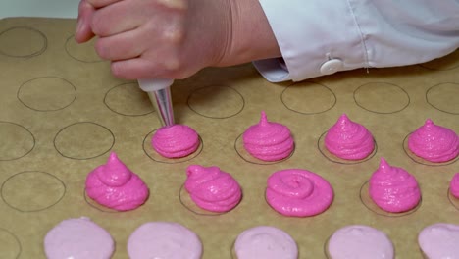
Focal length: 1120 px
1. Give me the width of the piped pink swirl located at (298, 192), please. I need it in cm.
3.9 cm
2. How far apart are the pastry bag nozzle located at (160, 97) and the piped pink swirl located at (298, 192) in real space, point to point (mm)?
111 mm
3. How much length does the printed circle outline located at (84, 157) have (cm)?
3.9 cm
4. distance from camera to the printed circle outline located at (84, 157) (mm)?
689 mm
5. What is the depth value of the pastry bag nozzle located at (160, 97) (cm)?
69.9 cm
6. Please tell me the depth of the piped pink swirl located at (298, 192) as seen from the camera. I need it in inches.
25.7 in
